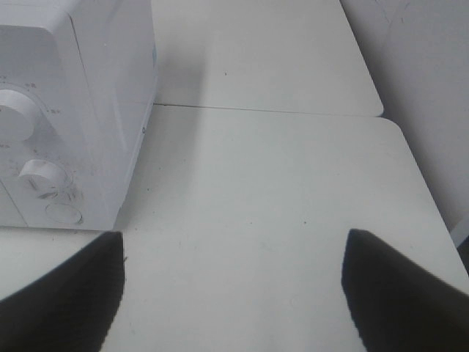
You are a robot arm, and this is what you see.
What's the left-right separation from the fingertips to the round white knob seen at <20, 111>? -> 15.3cm to the left.
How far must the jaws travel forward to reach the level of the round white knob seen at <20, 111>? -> Around 16.7cm to go.
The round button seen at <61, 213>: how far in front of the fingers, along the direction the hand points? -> I'd say 24.4cm.
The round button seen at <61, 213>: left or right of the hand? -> Should be left.
